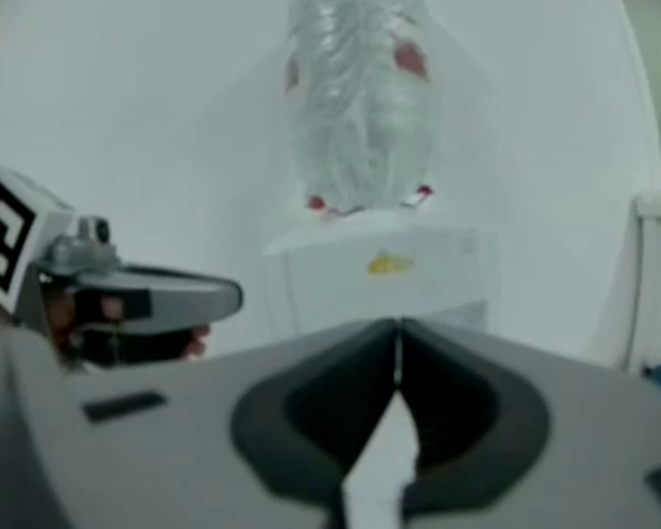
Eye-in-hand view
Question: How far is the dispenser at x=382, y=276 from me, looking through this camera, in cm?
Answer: 30.8

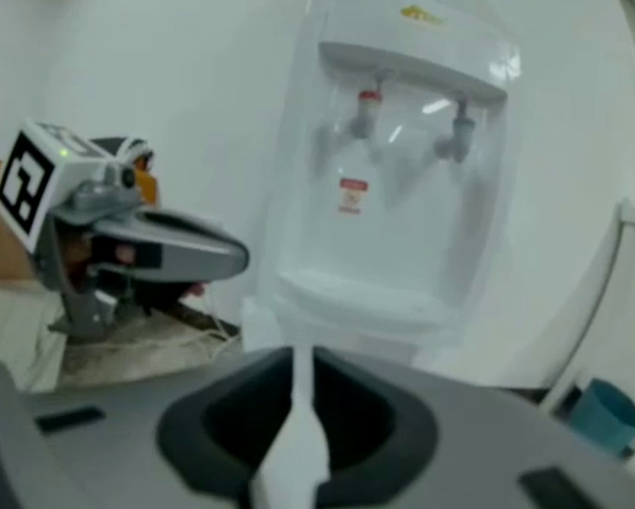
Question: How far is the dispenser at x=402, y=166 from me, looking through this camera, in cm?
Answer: 25.8

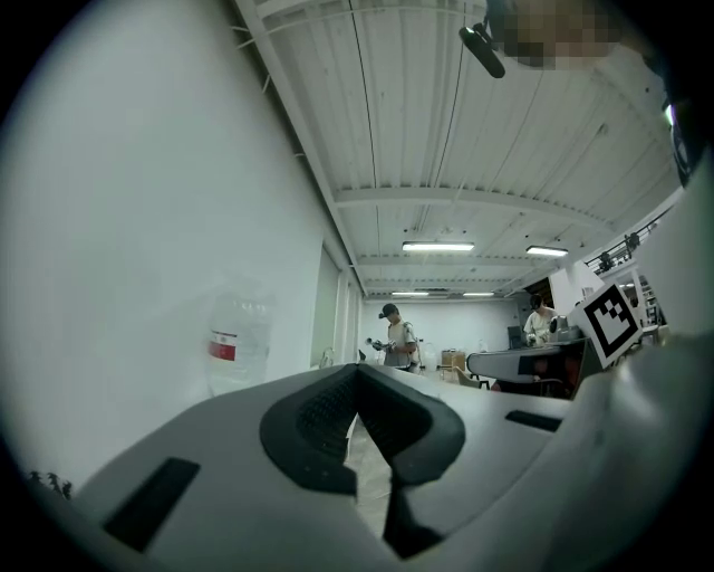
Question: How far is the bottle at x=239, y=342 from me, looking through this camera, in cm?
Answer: 54.6

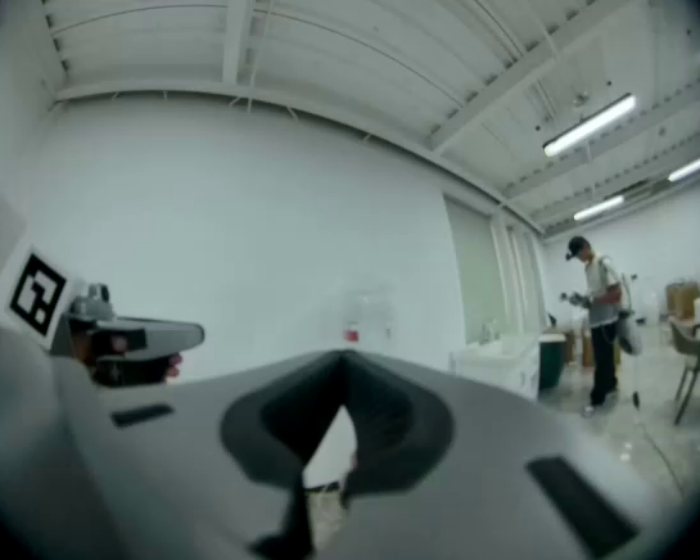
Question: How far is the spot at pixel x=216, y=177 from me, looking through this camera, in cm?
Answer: 93.7

